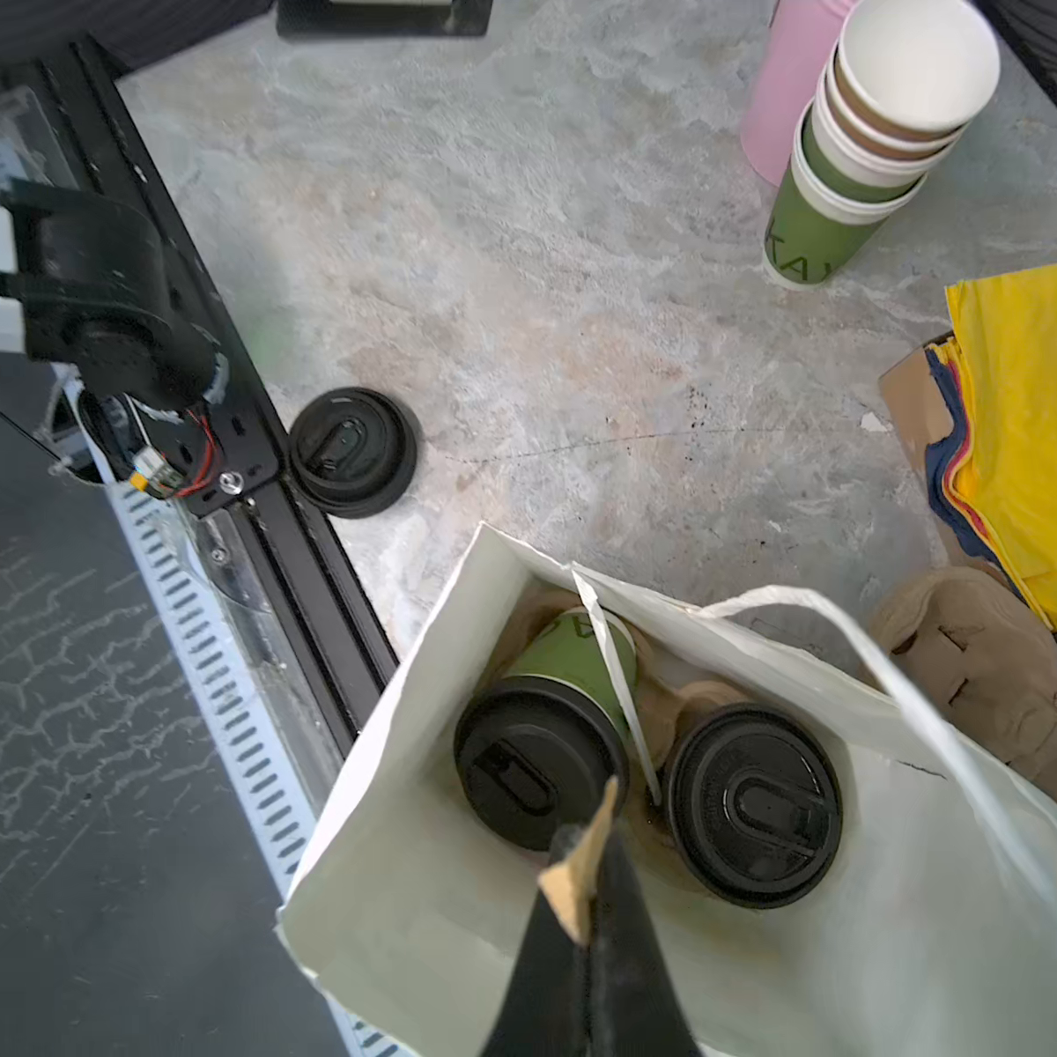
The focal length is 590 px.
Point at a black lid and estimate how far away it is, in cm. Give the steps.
Pixel: (751, 779)
Edge pixels: (675, 835), (834, 777)
Apparent size = sqrt((834 - 675)^2 + (835 - 777)^2) = 169 px
Physical size: about 8.4 cm
Distance = focal length * physical size / apparent size = 590 * 8.4 / 169 = 29.3 cm
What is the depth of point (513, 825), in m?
0.288
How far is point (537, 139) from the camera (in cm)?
50.1
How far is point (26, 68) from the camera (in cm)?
50.4
